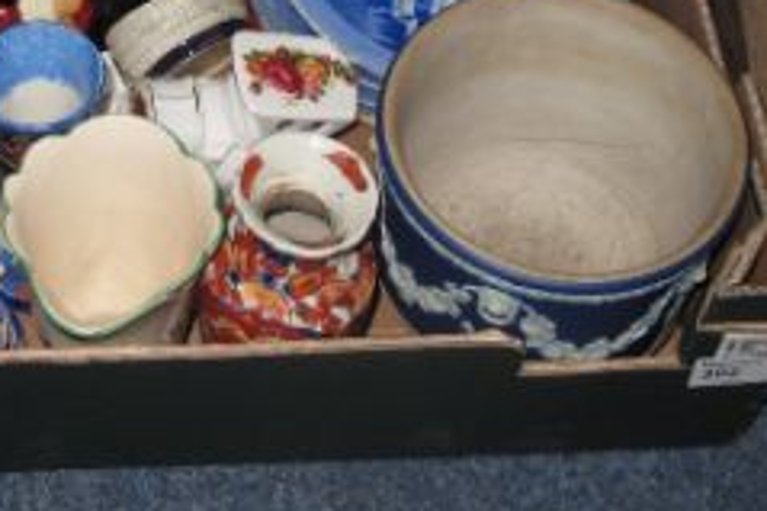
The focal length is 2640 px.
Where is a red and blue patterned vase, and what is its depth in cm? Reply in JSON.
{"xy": [293, 245], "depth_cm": 110.5}
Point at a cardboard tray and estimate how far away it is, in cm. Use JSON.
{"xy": [181, 374], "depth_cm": 111.6}
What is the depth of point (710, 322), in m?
1.104
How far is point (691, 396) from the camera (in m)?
1.159
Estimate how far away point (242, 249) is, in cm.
113.0
